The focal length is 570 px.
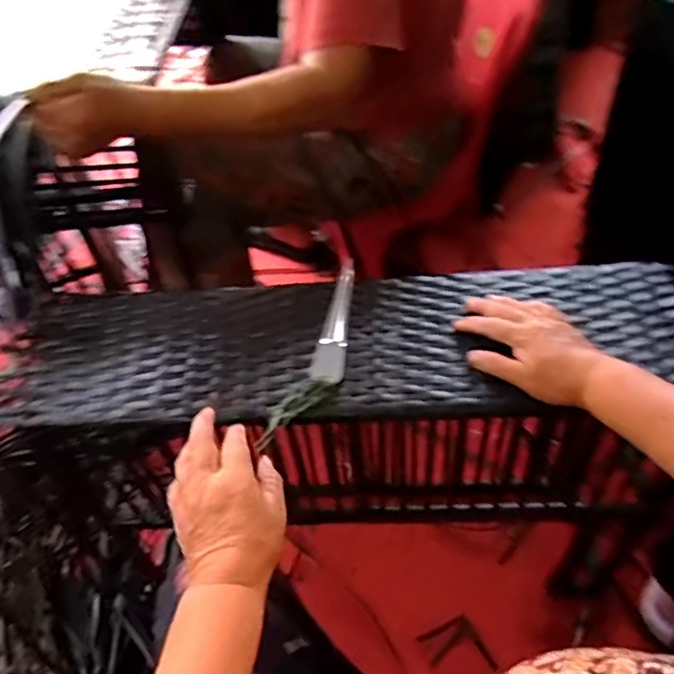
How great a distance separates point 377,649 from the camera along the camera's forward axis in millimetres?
829

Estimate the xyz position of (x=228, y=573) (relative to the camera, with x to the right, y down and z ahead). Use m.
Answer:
(-0.073, 0.160, 0.386)

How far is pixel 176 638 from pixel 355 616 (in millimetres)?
563

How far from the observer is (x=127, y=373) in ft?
1.94

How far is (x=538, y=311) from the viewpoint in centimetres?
55.1

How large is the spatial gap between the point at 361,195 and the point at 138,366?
0.50 meters

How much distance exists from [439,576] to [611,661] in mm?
616

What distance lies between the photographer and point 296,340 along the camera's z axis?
0.59 metres

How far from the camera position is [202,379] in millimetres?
576

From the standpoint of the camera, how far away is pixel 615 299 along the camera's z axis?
588 mm

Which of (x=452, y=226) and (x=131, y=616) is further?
(x=452, y=226)

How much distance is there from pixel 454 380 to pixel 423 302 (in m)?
0.11

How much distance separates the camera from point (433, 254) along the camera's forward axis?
4.395 ft

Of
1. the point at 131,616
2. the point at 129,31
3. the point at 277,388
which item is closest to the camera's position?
the point at 277,388

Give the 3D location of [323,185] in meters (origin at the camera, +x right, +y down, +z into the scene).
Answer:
(-0.022, -0.245, 0.919)

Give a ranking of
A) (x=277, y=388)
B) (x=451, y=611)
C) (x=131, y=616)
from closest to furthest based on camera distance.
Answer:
1. (x=277, y=388)
2. (x=131, y=616)
3. (x=451, y=611)

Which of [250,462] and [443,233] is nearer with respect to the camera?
[250,462]

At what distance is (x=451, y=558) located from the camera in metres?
0.93

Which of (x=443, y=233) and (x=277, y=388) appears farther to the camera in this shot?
(x=443, y=233)

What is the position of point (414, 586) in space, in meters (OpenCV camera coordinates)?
(0.129, 0.416, 0.954)

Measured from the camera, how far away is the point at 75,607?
2.981ft

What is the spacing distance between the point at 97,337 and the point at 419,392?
1.158 feet

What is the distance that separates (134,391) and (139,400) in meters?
0.01
